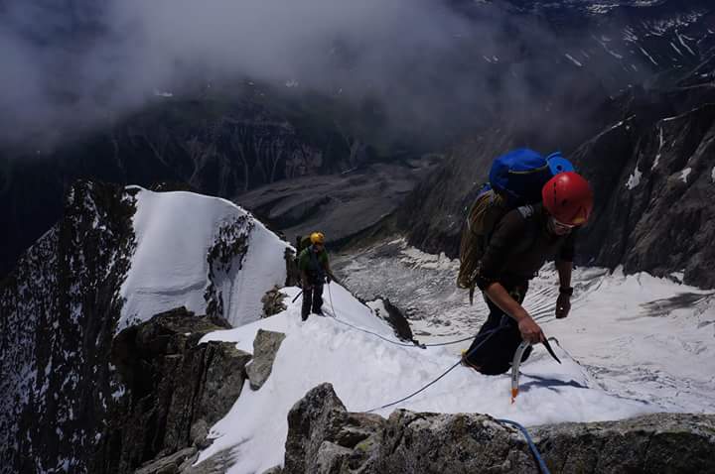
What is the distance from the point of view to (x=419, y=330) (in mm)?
64438

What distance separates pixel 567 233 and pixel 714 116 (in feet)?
225

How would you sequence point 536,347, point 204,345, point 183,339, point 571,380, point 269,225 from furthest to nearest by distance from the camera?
point 269,225 → point 536,347 → point 183,339 → point 204,345 → point 571,380

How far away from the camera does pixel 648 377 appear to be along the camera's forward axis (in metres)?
37.6

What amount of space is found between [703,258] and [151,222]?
52284mm

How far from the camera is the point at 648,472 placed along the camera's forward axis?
3650mm

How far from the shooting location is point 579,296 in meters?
62.5

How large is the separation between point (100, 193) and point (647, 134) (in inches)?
2520

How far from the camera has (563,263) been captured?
5539 mm

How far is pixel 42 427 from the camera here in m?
44.1

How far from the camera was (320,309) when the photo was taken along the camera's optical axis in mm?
14023

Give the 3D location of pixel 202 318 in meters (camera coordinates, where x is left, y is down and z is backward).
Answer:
(6.49, 3.42, -22.64)

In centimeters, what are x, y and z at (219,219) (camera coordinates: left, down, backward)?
(1252, -158, -4931)

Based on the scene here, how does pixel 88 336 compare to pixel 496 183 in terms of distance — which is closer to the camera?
pixel 496 183

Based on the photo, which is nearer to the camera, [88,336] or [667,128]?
[88,336]

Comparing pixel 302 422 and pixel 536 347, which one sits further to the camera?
pixel 536 347

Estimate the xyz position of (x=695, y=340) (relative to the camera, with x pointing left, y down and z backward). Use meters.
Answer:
(-26.46, 8.12, -42.41)

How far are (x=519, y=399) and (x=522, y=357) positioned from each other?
0.82 meters

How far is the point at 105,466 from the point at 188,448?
10.9 m

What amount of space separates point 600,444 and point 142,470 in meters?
9.47

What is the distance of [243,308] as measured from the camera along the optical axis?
139ft

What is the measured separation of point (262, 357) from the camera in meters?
12.0

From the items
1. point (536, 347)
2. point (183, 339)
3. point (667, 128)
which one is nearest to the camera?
point (183, 339)
